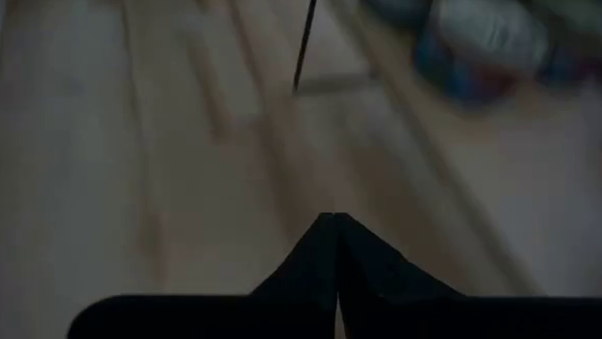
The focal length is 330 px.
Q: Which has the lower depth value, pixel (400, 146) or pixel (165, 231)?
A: That's pixel (165, 231).
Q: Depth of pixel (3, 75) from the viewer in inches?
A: 14.2in from the camera.
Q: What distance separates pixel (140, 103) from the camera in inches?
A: About 14.6in.
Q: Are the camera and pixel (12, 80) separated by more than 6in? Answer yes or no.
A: yes
